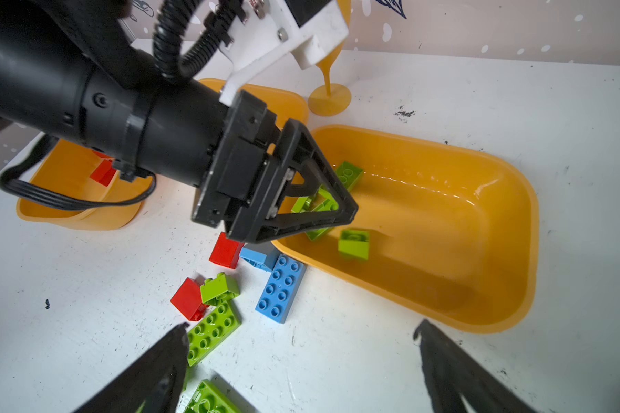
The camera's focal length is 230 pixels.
### I need to center on the small green brick at (210, 331). Shift left or right?
It's left for the small green brick at (210, 331).

### How far ahead of the fingertips is the small green brick at (210, 331), measured along the gripper's pointing direction?
11.2 cm or so.

